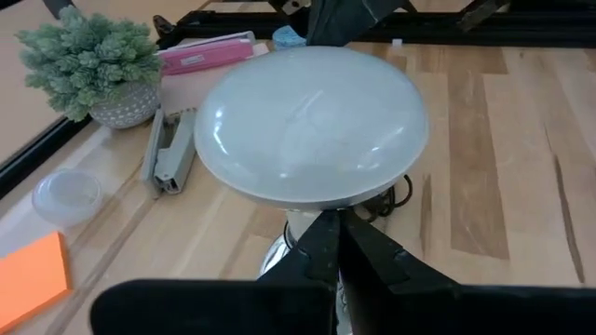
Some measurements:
If the gripper is at the image centre, which way, right or left, must it move in the image to reach the grey stapler at (170, 148)?
left
Suppose someone pokes the grey stapler at (170, 148) so it slides right in the picture; does it go toward the centre or away from the centre of the frame?
toward the centre
With pixel columns counted from the left edge, is the centre column minus the potted plant at (89, 57)'s column negative or positive?
positive
